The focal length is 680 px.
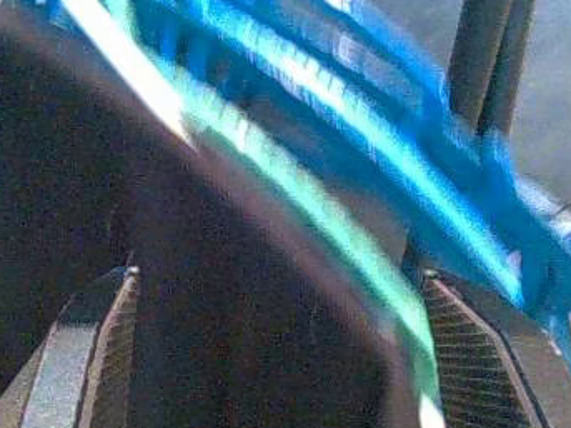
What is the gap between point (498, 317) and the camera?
0.09 m

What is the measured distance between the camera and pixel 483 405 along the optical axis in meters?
0.09

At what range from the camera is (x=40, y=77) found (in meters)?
0.18

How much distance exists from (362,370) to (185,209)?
0.06 metres

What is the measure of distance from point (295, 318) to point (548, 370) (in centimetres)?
7.7

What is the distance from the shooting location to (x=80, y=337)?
0.277 ft

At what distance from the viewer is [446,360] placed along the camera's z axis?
103 mm

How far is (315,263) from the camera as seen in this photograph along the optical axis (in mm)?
152

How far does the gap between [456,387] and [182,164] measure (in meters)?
0.09

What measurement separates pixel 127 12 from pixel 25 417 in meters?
0.14

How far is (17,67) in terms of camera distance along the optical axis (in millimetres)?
179

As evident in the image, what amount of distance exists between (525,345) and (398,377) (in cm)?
5.9

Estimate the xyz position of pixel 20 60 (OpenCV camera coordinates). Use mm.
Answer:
(-73, -42, 178)

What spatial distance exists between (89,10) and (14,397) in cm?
12.6

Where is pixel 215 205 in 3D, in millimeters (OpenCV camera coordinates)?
(-17, -2, 162)

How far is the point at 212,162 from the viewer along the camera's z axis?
16.2 cm

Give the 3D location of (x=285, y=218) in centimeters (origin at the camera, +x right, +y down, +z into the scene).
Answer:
(0.0, 0.1, 15.6)

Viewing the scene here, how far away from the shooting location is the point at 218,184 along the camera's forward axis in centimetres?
16.1
